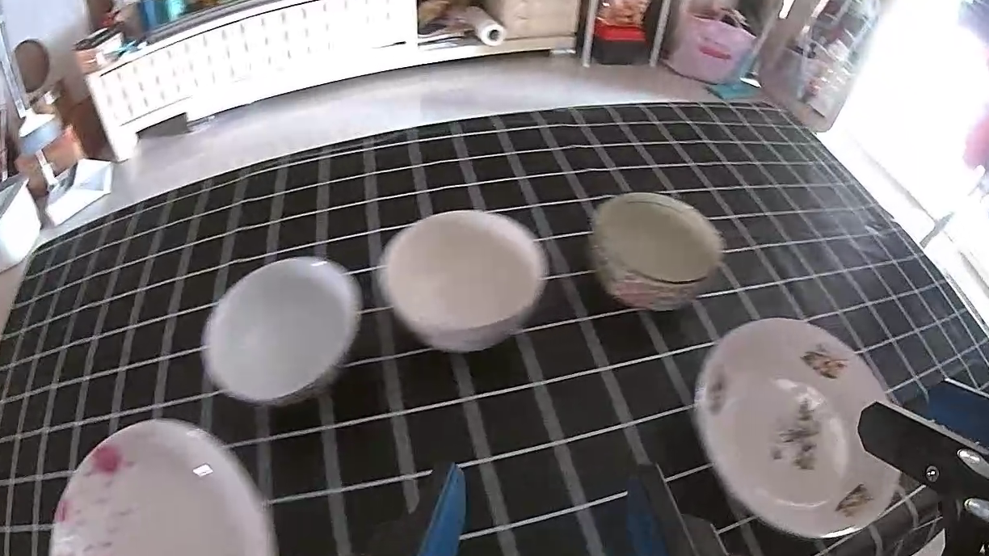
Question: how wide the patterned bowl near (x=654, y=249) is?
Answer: 10.5 centimeters

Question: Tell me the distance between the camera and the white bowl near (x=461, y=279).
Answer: 36.4 centimeters

